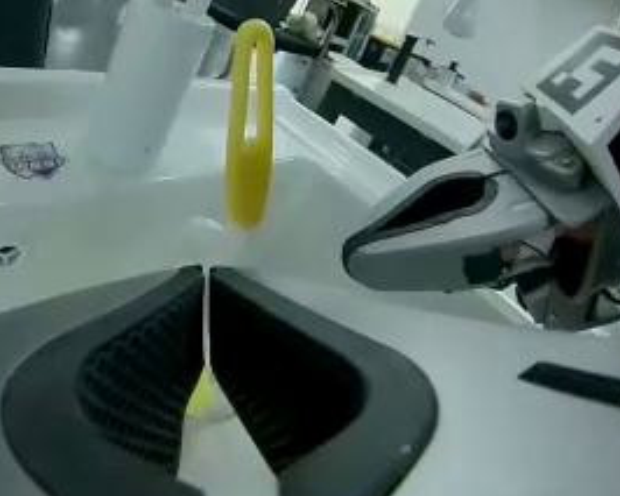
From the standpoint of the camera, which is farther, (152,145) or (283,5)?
(283,5)

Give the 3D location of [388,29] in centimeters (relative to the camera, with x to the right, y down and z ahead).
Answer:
(120.7, -277.6, 419.2)

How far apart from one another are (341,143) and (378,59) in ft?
12.889

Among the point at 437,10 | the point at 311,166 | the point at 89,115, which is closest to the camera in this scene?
the point at 89,115

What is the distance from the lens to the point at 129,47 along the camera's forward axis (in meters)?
0.151

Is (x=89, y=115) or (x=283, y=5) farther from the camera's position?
(x=283, y=5)

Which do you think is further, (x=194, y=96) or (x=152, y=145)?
(x=194, y=96)

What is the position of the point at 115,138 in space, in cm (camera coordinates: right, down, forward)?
(-11.7, -6.1, 18.6)

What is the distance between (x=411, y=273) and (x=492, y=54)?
4.542 metres

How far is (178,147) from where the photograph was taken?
25.5cm

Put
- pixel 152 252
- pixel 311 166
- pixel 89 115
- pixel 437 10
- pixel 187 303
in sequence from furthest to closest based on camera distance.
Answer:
pixel 437 10 → pixel 311 166 → pixel 152 252 → pixel 89 115 → pixel 187 303

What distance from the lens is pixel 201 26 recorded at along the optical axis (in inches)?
6.22

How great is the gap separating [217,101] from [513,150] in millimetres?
262

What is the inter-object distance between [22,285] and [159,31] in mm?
178

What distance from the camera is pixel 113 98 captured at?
0.559 feet

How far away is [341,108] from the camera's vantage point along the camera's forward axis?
94.5cm

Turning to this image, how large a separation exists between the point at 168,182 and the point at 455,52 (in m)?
4.567

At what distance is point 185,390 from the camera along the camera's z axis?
0.112 metres

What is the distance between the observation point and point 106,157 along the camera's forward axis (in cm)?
19.3

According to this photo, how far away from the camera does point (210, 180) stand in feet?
0.857

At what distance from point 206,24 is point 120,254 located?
17.0 centimetres

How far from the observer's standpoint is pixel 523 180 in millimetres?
185

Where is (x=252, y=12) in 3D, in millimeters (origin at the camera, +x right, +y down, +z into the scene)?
(-174, -851, 1090)
